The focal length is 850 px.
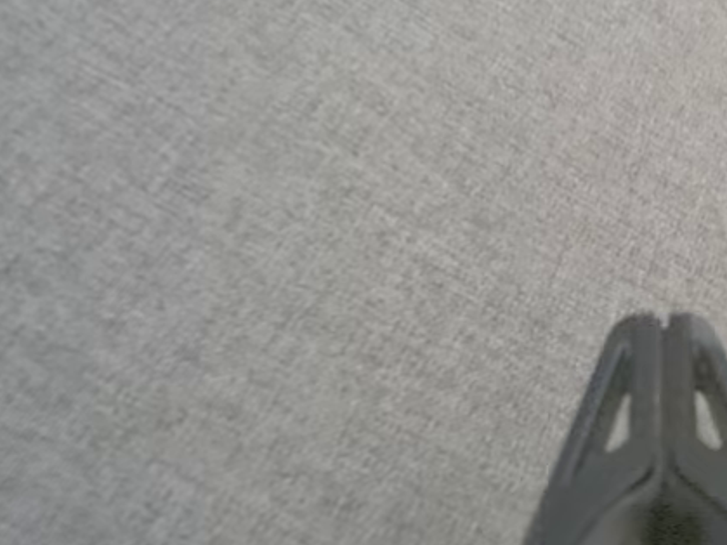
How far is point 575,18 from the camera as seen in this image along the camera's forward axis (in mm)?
194

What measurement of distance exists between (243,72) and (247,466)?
7.0 centimetres

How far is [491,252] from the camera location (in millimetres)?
159

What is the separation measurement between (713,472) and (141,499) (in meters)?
0.086

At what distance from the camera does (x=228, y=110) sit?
6.35 inches

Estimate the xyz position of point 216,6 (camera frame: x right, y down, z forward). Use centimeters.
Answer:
(-2.5, -4.9, 17.1)

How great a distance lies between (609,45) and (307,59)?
70 mm

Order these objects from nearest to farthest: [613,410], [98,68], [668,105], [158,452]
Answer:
[613,410], [158,452], [98,68], [668,105]

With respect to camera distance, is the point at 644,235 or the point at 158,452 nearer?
the point at 158,452

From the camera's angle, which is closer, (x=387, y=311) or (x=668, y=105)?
(x=387, y=311)

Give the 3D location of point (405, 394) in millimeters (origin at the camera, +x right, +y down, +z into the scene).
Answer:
(7, 20, 143)

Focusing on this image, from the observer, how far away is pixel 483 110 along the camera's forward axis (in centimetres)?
17.4

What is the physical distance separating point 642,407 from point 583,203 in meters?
0.092

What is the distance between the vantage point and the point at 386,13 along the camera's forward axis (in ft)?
0.591

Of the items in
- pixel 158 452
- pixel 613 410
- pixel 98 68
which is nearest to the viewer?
pixel 613 410

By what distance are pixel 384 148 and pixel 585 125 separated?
45 millimetres

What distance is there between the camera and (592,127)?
17.8 centimetres

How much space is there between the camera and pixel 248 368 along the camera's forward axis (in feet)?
0.465

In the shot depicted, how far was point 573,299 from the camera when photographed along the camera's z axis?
158mm

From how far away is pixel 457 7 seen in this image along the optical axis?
0.186 meters

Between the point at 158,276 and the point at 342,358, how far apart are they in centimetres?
3.0

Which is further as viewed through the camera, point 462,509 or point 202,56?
point 202,56

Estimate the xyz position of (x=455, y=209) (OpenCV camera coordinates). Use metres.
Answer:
(0.017, -0.012, 0.161)
